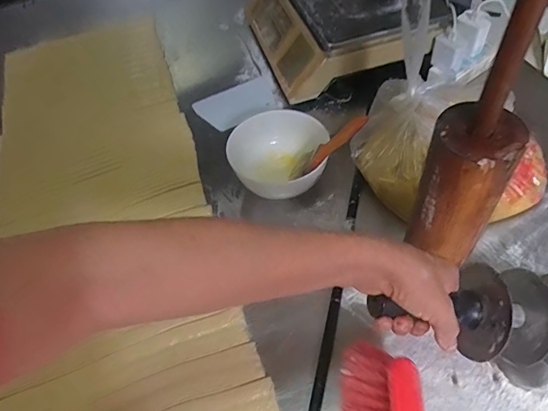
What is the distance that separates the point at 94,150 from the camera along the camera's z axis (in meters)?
1.163

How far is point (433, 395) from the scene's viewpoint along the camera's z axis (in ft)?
1.574

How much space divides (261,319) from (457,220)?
0.862ft

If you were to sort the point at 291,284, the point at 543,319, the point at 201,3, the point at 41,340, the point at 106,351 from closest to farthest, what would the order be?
the point at 41,340
the point at 291,284
the point at 543,319
the point at 106,351
the point at 201,3

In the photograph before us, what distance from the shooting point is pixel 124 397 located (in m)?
0.500

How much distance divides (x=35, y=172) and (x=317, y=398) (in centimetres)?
96.9

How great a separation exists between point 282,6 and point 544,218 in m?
0.626

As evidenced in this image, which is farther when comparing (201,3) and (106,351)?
(201,3)

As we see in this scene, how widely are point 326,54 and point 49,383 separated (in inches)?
25.02

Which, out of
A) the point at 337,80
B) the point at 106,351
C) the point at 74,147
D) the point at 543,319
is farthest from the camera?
the point at 74,147

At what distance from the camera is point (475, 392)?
47.6 cm

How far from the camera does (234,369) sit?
1.672ft

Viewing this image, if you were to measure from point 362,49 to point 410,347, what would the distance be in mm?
504

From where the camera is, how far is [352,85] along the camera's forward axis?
800 mm

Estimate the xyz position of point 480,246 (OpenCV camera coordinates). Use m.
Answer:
(0.282, 0.056, 0.586)

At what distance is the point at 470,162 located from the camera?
377mm

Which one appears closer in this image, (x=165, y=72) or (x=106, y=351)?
(x=106, y=351)

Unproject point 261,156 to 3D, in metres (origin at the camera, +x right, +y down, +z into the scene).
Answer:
(-0.020, -0.077, 0.676)

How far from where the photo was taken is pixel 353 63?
30.05 inches

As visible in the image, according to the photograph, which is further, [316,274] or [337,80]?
[337,80]

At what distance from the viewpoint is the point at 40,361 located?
0.240 metres

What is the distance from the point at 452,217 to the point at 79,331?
1.165ft

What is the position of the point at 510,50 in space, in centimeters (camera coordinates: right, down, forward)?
(17.9, -11.7, 32.6)
